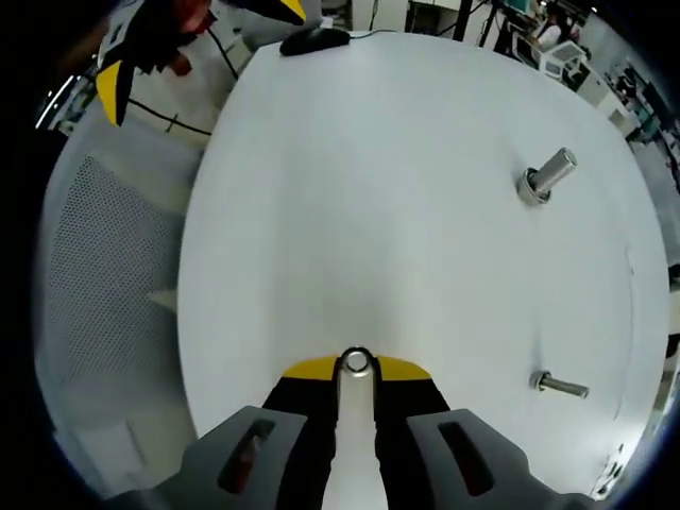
In this picture, how far from the camera is the spot at (274, 270) in cm?
15.2
Is the separation between the spot at (428, 129) and the camera under 40 cm? (Y/N)
Y
Camera distance of the small metal washer located at (355, 361) in cm?
12.5
Say whether the spot at (196, 202) is located less than 8 cm from the camera that shot this. (Y/N)
N
Order the spot at (529, 336) and the spot at (338, 135) by distance to the camera: which is closest?
spot at (529, 336)
distance camera the spot at (357, 199)
Measure in cm.
16.1
